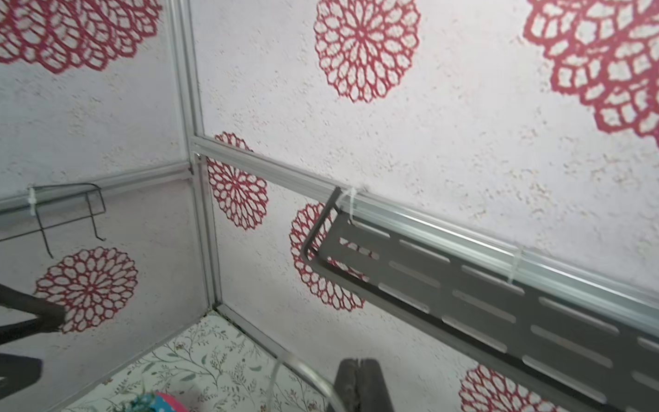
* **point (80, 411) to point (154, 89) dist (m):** 0.591
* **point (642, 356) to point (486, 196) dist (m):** 0.211
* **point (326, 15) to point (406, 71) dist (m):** 0.149
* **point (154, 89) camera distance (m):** 0.663
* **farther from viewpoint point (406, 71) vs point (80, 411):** point (80, 411)
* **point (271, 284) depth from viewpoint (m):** 0.741
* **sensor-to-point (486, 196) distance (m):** 0.376
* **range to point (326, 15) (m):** 0.446
